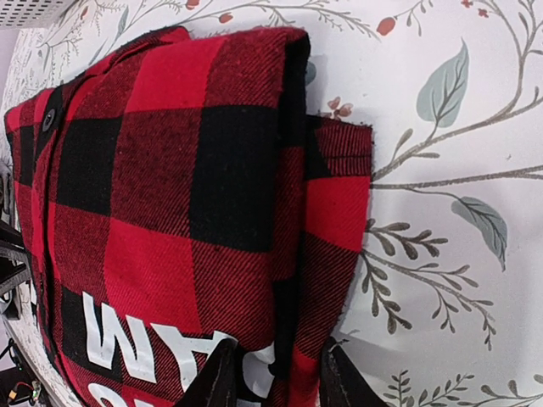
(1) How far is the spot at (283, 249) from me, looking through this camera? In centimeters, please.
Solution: 8.3 cm
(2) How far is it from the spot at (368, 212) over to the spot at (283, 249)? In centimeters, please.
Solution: 3.0 cm
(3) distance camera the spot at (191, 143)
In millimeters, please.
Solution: 80 mm
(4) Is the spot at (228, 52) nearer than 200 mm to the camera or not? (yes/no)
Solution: yes
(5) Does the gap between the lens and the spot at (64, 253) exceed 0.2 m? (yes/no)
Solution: no
